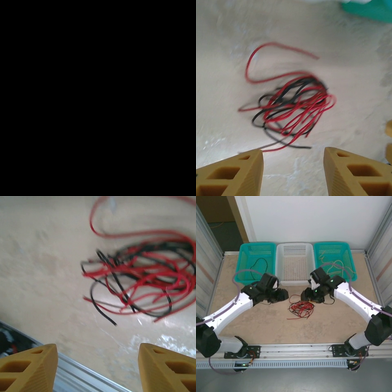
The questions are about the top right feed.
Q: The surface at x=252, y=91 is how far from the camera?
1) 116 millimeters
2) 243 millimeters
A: 2
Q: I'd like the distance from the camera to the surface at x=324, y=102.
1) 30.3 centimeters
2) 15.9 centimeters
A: 1
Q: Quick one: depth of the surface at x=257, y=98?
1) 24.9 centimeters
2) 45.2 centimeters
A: 1
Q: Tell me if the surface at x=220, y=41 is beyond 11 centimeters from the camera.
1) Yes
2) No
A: 1
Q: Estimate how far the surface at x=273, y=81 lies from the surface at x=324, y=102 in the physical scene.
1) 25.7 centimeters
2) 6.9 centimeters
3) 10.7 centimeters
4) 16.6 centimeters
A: 3
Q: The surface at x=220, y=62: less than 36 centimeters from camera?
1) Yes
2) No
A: 1
